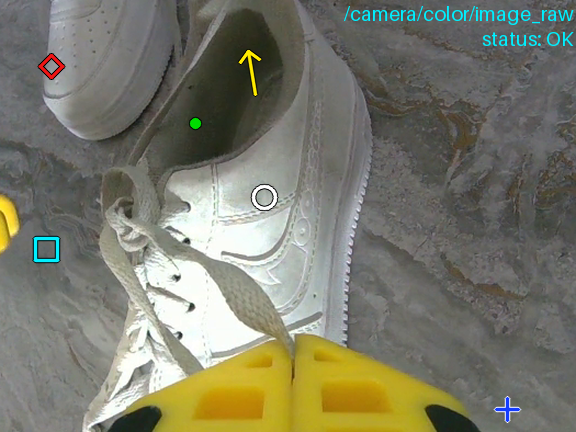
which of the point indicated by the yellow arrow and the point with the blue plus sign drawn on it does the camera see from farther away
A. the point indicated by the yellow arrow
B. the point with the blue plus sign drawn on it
A.
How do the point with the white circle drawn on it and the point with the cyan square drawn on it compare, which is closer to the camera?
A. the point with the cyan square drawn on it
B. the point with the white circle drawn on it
B.
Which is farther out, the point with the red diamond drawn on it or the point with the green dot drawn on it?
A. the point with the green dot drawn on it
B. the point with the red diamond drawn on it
B.
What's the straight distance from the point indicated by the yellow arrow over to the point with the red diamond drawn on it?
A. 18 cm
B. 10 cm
A.
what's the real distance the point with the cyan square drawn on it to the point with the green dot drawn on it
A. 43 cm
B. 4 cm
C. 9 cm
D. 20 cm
D.
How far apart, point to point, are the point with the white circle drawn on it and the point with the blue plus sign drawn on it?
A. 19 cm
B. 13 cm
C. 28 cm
B.
